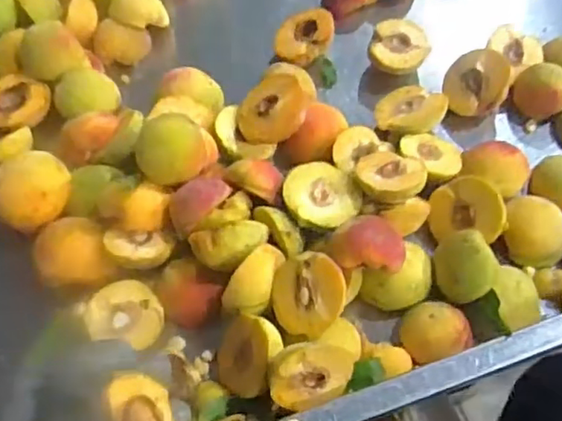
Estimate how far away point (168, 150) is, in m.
0.473
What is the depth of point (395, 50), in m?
0.596
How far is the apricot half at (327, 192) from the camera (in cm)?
50.1
